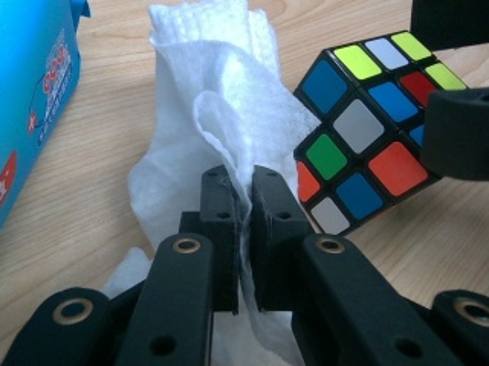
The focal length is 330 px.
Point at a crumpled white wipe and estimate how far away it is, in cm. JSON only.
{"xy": [228, 99], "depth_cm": 8.7}
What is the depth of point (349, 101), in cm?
11.0
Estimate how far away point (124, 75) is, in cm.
15.8
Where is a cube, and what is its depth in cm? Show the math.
Location: (362, 130)
Opposite edges: (327, 50), (412, 194)
Span in pixels = √((412 - 327)² + (194 - 50)²) = 167 px
True span ≈ 5.5 cm
Distance = focal length × true span / span in pixels = 330 × 5.5 / 167 = 10.9 cm
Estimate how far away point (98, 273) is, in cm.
11.1
